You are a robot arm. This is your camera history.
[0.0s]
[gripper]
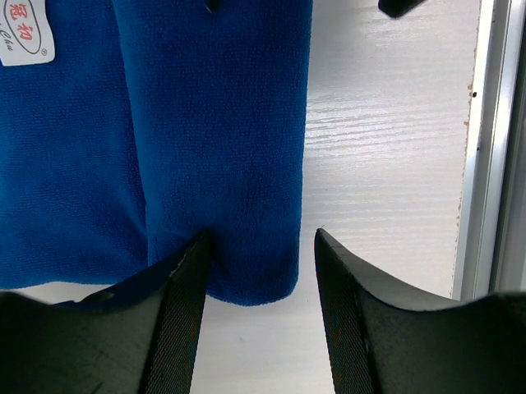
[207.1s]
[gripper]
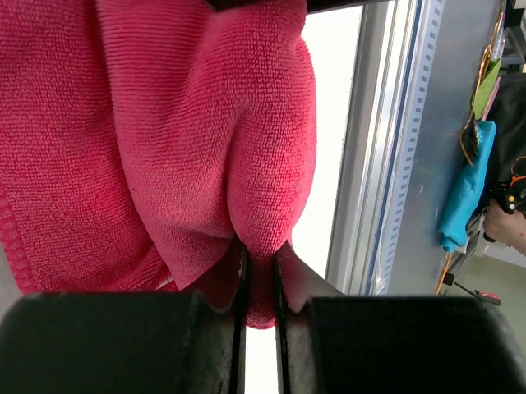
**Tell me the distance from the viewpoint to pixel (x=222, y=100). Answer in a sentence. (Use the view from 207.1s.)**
I'd estimate 0.100 m.

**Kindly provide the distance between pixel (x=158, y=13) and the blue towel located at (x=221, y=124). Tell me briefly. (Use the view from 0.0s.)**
Somewhere around 0.045 m.

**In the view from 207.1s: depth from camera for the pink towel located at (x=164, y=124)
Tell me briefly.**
Maybe 0.107 m.

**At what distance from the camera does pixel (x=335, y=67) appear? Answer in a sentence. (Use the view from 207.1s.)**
Its depth is about 0.230 m.

